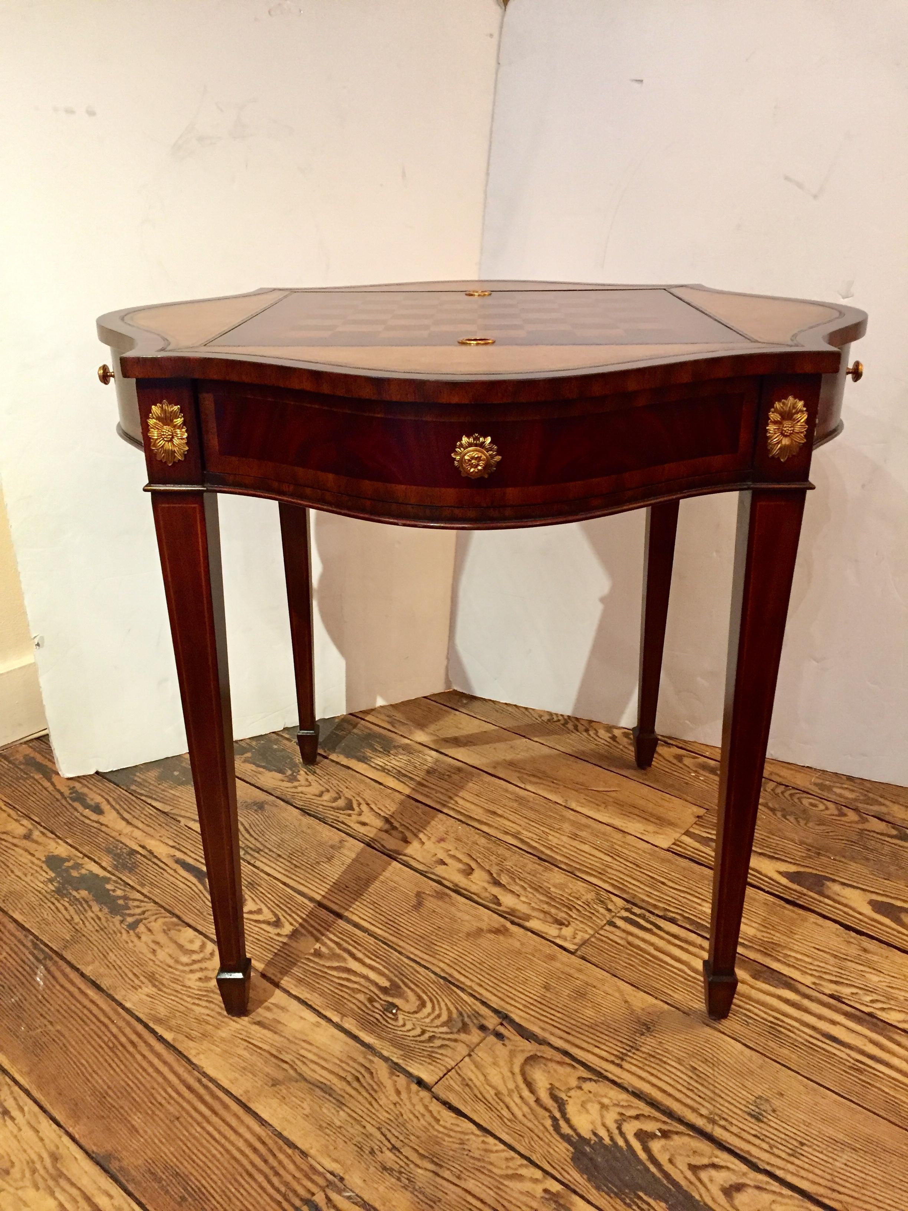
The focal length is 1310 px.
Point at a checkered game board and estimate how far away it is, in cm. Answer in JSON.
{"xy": [477, 320], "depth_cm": 163.1}
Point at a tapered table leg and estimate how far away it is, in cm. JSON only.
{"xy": [747, 711], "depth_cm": 153.2}
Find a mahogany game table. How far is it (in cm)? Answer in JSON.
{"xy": [480, 463], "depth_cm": 132.1}
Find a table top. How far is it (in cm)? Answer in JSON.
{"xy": [480, 330], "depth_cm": 155.3}
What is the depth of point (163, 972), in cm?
176.6
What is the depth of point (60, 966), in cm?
177.1
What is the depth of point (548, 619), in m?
2.436
